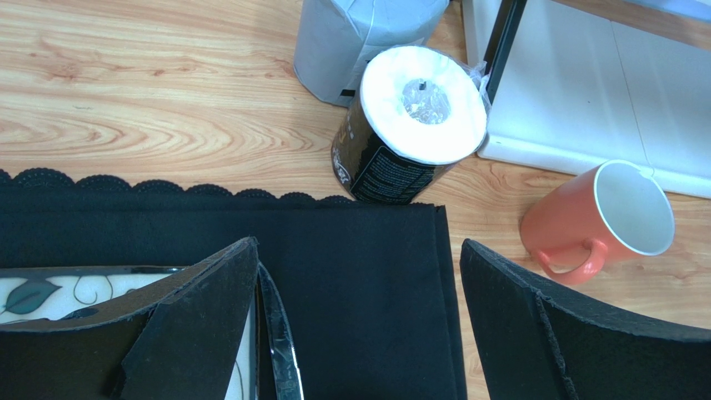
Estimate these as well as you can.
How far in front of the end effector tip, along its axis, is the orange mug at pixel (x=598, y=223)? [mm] 86mm
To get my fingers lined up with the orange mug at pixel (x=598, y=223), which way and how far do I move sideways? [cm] Right 18.4cm
